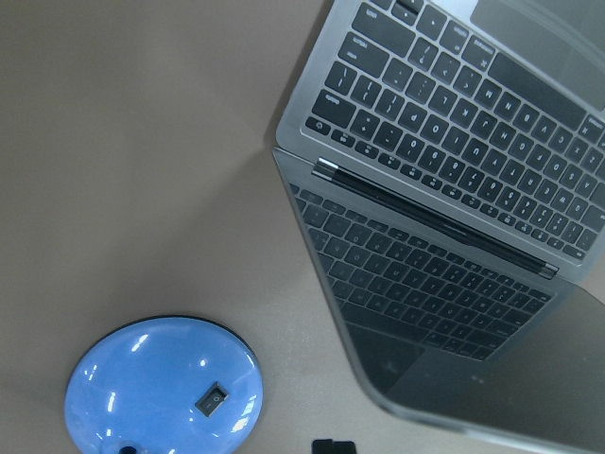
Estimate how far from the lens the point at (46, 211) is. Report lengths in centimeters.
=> about 26.8cm
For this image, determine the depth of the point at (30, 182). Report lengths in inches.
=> about 10.3in
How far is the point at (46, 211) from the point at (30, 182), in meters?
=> about 0.019m
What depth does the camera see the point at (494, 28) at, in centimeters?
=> about 28.8cm
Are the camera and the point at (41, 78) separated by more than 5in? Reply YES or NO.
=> YES
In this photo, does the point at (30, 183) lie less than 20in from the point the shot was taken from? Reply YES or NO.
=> YES
